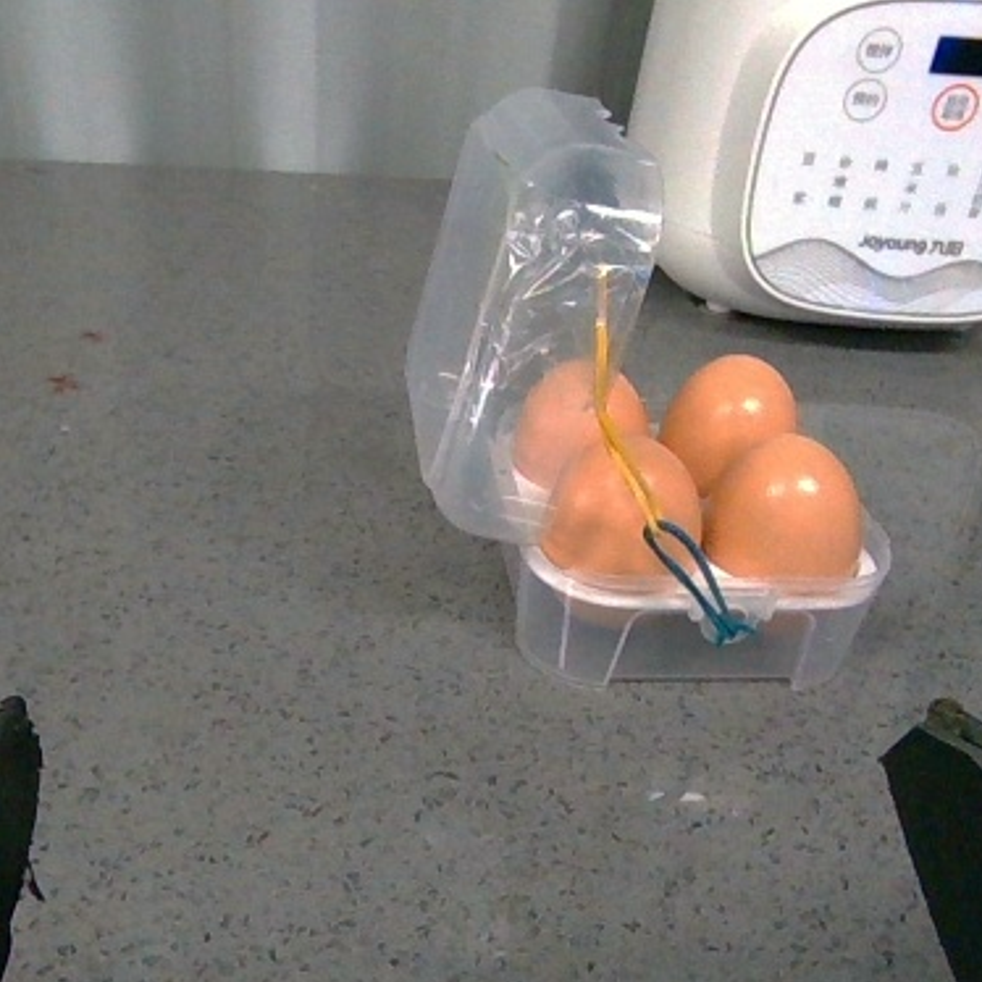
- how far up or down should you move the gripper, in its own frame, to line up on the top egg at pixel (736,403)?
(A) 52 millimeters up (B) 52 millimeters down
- (B)
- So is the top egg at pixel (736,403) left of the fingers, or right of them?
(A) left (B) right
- (B)
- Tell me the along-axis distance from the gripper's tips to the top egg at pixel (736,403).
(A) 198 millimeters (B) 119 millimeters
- (A)
